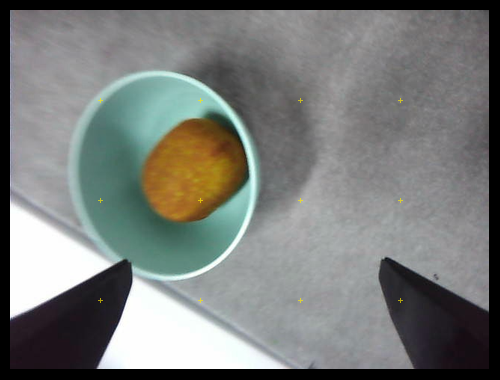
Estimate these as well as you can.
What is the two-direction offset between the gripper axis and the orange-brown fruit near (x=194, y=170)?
3.6 cm left and 1.1 cm up should do it.
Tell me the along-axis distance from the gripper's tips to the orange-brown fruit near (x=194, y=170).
8.3 cm ahead.
